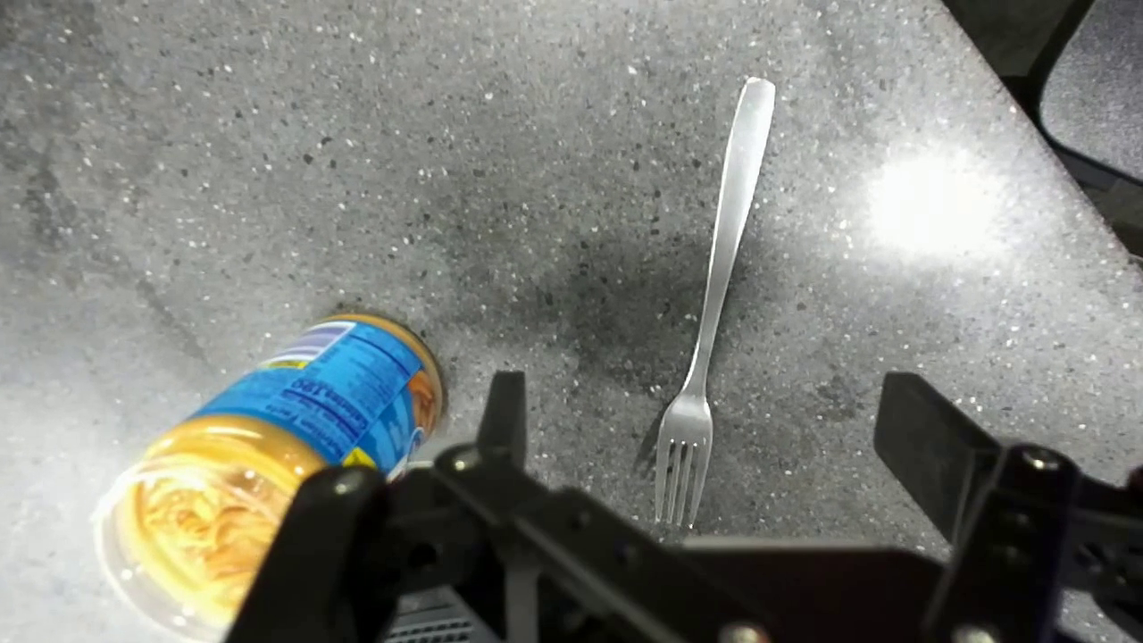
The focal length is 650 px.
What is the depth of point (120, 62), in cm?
28.0
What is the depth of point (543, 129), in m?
0.265
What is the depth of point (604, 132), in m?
0.262
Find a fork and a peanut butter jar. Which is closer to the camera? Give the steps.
Fork: at (726, 237), depth ≈ 26.9 cm
Peanut butter jar: at (329, 393), depth ≈ 24.0 cm
Comparison: 24.0 < 26.9
Answer: peanut butter jar
